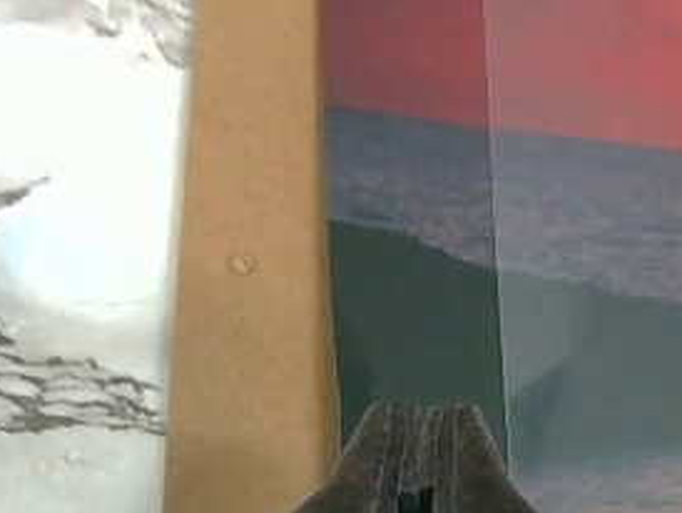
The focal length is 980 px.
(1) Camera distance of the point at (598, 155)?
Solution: 24.5 centimetres
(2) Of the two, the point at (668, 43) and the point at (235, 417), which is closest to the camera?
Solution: the point at (235, 417)
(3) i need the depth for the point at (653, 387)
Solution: 23.2 centimetres
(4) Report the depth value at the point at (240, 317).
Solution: 21.2 centimetres
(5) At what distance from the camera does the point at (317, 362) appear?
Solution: 21.4 centimetres
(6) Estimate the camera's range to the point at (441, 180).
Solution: 23.2 centimetres
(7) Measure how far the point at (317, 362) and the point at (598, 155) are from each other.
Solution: 9.1 centimetres
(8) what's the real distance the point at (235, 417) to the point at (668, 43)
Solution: 15.3 centimetres
